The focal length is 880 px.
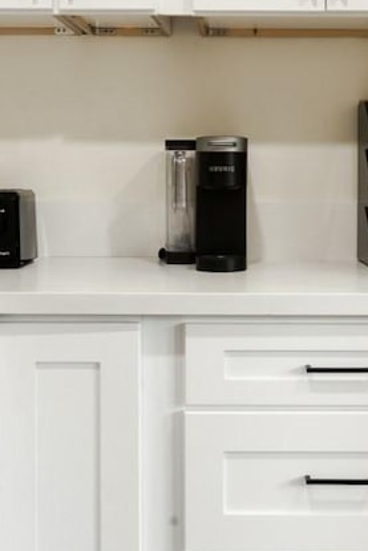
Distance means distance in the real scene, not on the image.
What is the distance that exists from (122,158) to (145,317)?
0.72 metres

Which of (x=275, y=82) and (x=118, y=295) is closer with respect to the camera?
(x=118, y=295)

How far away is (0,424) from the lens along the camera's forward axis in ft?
5.68

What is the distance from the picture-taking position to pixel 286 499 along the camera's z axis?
5.66 ft

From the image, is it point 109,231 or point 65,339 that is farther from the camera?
point 109,231

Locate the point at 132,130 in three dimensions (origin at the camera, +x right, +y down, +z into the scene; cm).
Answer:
(-14, -38, 231)

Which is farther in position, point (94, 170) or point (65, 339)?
point (94, 170)

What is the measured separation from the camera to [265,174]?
90.6 inches

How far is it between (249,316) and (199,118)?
0.79 m

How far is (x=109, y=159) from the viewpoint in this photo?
2.32 meters

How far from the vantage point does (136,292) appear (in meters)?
1.69

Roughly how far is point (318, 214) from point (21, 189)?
2.56 ft

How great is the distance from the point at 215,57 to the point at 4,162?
0.63 meters

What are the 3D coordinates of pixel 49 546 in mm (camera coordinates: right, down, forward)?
(-256, 519, 1754)

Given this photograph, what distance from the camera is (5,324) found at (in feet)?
5.65

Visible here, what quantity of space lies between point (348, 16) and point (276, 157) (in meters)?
0.46

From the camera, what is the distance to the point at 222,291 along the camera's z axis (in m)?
1.71

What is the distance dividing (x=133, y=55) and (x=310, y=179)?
573 millimetres

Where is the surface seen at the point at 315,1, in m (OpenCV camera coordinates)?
(0.30, -0.62, 1.92)

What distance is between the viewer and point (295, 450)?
1.71 meters

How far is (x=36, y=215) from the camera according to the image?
2.33 meters
